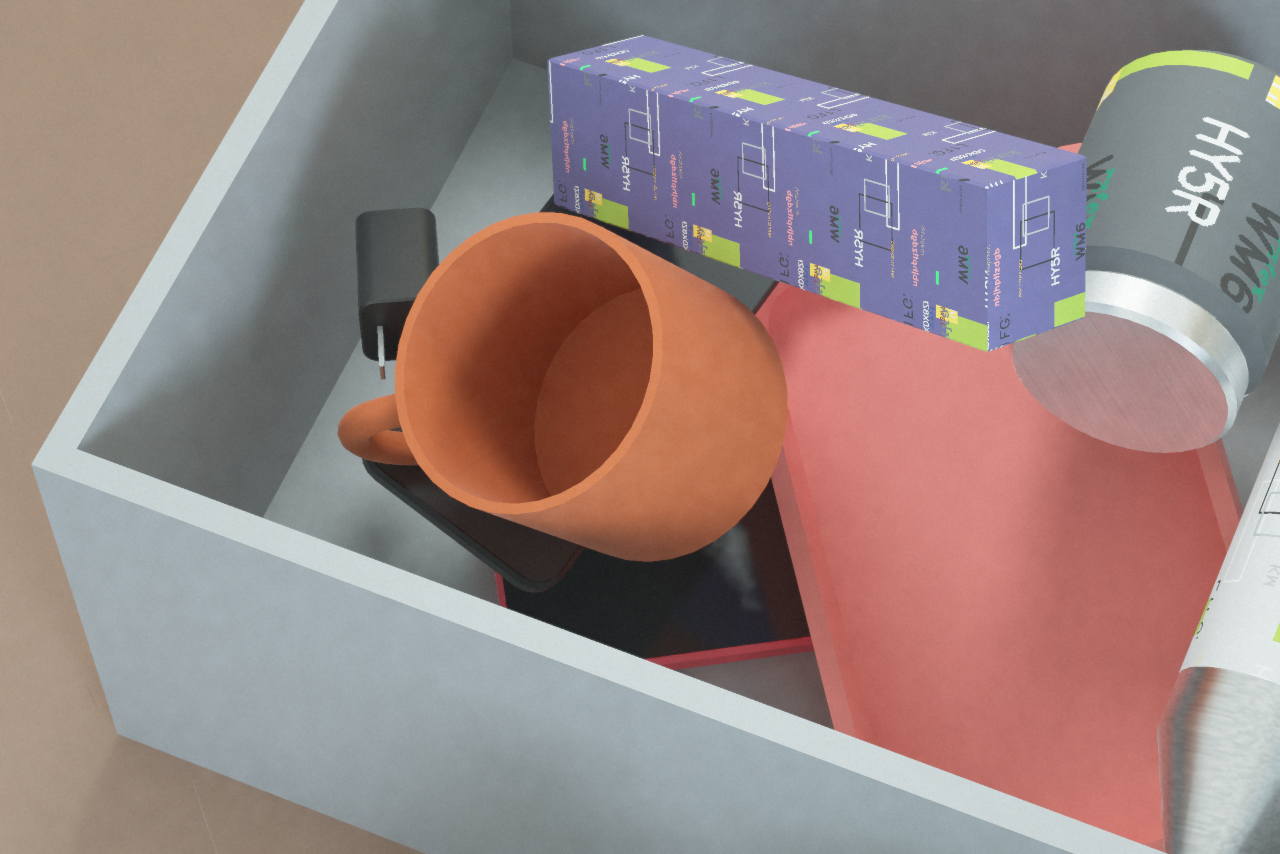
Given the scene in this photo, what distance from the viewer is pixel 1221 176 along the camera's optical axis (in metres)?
0.975

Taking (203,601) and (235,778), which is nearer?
(203,601)

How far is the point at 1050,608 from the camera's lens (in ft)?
3.460

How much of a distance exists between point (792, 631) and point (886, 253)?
0.190 meters

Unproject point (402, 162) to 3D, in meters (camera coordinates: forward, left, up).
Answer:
(1.134, 0.079, 0.088)

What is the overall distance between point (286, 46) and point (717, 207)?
13.8 centimetres

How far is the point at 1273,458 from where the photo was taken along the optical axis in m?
0.987

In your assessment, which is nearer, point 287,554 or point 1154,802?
point 287,554

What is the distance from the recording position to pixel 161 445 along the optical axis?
1.005 meters

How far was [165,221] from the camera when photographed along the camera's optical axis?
1185mm

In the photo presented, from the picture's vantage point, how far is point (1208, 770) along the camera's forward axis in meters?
0.949

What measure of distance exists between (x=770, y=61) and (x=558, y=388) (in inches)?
7.15

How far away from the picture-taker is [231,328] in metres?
1.029

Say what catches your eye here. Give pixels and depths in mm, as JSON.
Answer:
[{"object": "box", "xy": [823, 189], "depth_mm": 950}, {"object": "mug", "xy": [570, 383], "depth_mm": 1029}]

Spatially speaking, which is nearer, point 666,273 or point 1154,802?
point 666,273

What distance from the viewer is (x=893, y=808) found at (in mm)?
898

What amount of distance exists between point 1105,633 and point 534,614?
18.3 cm

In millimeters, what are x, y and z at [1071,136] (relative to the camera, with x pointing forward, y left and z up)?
(1123, -142, 96)
